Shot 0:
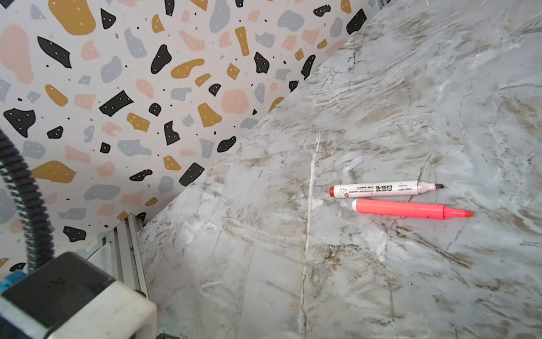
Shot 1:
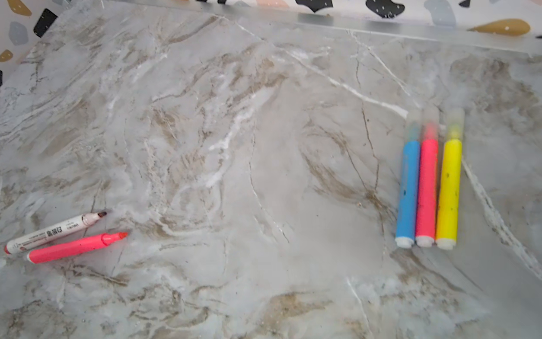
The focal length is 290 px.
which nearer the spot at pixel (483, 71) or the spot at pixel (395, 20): The spot at pixel (483, 71).
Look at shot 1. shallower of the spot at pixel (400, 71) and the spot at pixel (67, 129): The spot at pixel (400, 71).
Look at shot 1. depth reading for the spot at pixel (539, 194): 24 cm.
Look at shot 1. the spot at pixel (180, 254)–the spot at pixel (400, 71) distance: 31 cm.
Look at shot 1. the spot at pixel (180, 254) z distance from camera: 30 cm.
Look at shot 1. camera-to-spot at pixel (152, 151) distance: 38 cm.
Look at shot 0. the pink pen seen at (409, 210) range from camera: 31 cm.
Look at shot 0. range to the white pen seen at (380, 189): 34 cm.
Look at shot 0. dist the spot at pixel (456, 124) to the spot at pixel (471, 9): 25 cm.
